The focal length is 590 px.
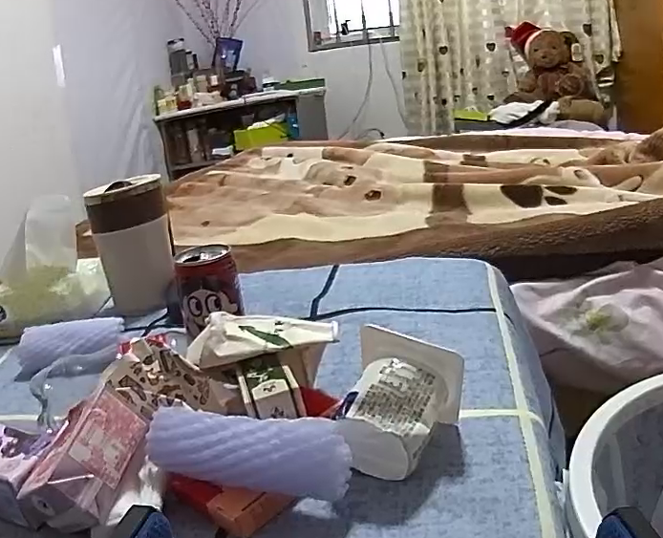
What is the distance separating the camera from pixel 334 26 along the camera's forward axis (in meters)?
2.83

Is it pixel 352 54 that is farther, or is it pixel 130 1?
pixel 352 54

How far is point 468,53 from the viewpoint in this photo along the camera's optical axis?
2.65 metres

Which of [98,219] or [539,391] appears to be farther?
[98,219]

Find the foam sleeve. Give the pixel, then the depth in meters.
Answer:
(249, 453), 0.263 meters

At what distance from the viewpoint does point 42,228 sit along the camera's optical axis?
0.58 meters

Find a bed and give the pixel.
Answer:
(584, 204)

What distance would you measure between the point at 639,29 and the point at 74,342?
240.7 centimetres

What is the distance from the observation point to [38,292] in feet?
1.88

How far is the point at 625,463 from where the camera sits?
0.32 m

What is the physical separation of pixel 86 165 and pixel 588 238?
6.540ft

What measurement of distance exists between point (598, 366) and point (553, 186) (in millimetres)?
484

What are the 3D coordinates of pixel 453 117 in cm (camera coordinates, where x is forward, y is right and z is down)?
(272.5, 56.8, -74.0)

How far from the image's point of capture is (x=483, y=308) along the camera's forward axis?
482 mm

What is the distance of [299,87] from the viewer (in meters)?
2.84

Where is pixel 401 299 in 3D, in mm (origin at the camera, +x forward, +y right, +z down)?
(523, 62, 27)

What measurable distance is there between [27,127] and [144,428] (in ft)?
6.22

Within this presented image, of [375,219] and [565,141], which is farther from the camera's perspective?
[565,141]

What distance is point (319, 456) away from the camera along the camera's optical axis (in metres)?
0.25
